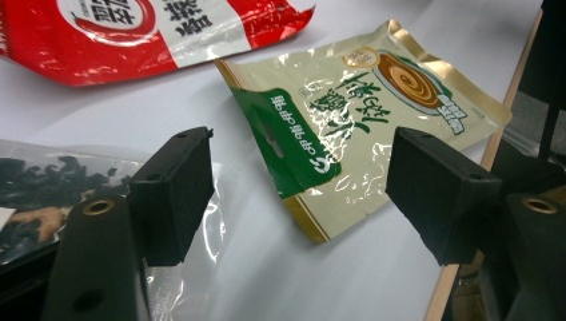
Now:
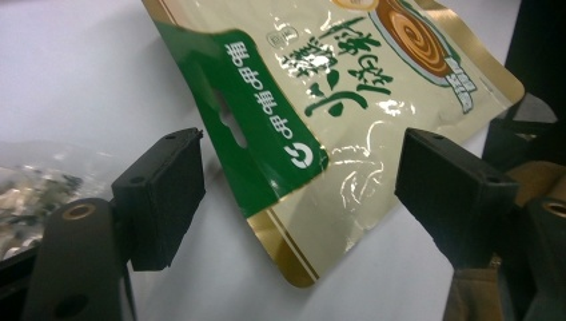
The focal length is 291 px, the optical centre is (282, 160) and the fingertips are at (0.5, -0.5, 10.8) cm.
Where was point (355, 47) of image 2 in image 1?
[361, 92]
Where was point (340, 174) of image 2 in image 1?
[350, 178]
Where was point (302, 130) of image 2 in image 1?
[322, 149]
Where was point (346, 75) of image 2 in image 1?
[354, 111]
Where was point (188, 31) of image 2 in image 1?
[248, 91]
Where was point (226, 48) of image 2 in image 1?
[271, 100]
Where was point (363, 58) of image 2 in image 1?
[367, 99]
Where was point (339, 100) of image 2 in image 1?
[349, 129]
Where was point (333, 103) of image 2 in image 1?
[344, 130]
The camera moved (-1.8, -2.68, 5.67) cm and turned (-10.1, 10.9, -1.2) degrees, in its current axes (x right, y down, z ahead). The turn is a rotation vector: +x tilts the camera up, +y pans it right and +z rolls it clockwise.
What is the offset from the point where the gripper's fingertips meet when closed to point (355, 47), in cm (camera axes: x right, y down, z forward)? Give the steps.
Match in image 1: (361, 92)
Lens distortion: small
Without the rotation = (361, 92) rotated by (10.1, -10.9, 1.2) degrees = (308, 39)
Parallax in x = 308 - 355 = -47 px
Pixels from centre = 308 - 282 = 26 px
Depth = (focal length * move right - pixels from centre * move ahead) / parallax = (291 * (-1.8) - 26 * 5.67) / (-47) = (-523.8 - 147.42) / (-47) = -671.22 / (-47) = 14.3 cm
Right of the camera = (x - centre x) * depth / focal length = (355 - 282) * 14.3 / 291 = 3.6 cm
Down from the camera = (y - centre y) * depth / focal length = (47 - 160) * 14.3 / 291 = -5.6 cm
From the fingertips = (right, down, depth) - fingertips = (3.6, -5.6, 14.3) - (0.5, -0.5, 10.8) = (3.1, -5.1, 3.5) cm
Would the fingertips close on that exact spot? no
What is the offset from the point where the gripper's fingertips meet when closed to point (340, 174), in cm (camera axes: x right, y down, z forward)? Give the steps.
Match in image 1: (350, 178)
Lens distortion: small
Without the rotation = (350, 178) rotated by (10.1, -10.9, 1.2) degrees = (294, 127)
Parallax in y = 127 - 174 = -47 px
Pixels from centre = 127 - 160 = -33 px
Depth = (focal length * move down - pixels from centre * move ahead) / parallax = (291 * (-2.68) - (-33) * 5.67) / (-47) = (-779.88 - (-187.11)) / (-47) = -592.77 / (-47) = 12.6 cm
Right of the camera = (x - centre x) * depth / focal length = (340 - 282) * 12.6 / 291 = 2.5 cm
Down from the camera = (y - centre y) * depth / focal length = (174 - 160) * 12.6 / 291 = 0.6 cm
From the fingertips = (right, down, depth) - fingertips = (2.5, 0.6, 12.6) - (0.5, -0.5, 10.8) = (2.0, 1.1, 1.8) cm
Would the fingertips close on that exact spot? maybe
